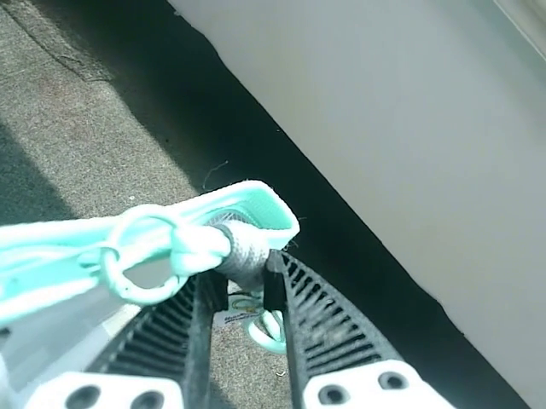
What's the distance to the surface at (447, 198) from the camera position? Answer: 36.8 cm
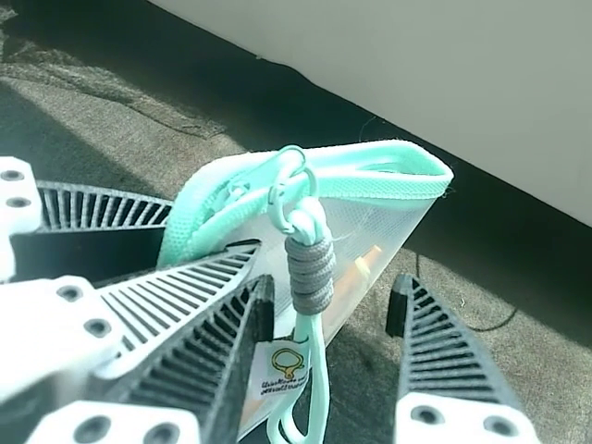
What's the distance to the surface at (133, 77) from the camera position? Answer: 50.9 cm
